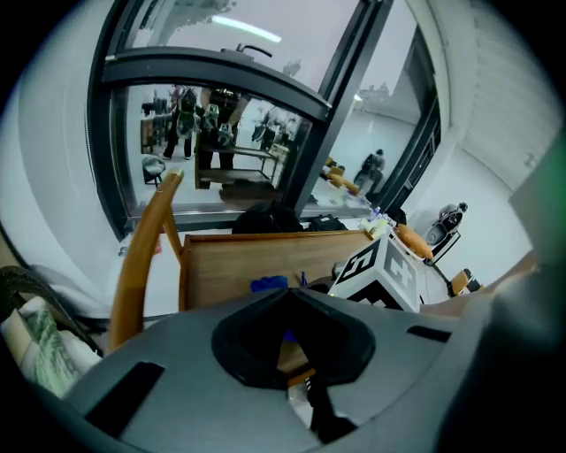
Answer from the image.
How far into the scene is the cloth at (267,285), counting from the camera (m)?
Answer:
0.210 meters
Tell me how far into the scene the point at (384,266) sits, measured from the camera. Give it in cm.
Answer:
8.8 centimeters
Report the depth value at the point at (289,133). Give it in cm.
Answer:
59.8 centimeters
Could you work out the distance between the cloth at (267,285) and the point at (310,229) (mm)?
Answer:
730 millimeters
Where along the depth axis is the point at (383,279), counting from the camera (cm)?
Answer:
8.1 centimeters
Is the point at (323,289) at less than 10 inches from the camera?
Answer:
yes
